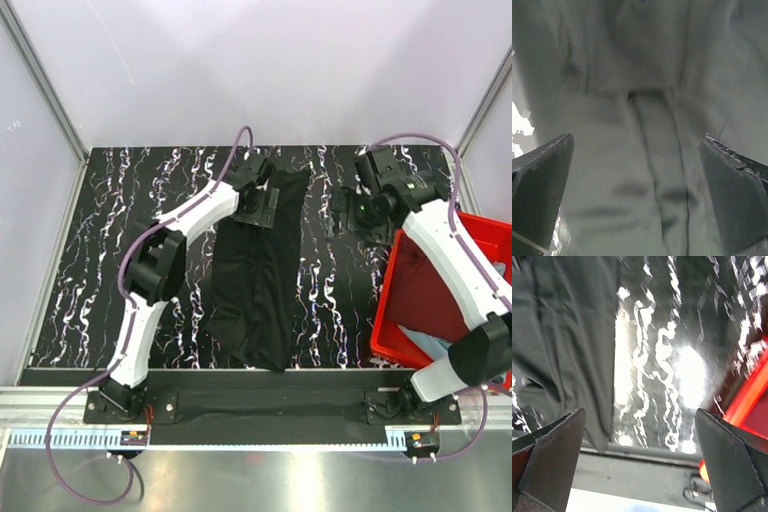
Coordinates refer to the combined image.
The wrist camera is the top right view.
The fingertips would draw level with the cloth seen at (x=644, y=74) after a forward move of 2.1 in.
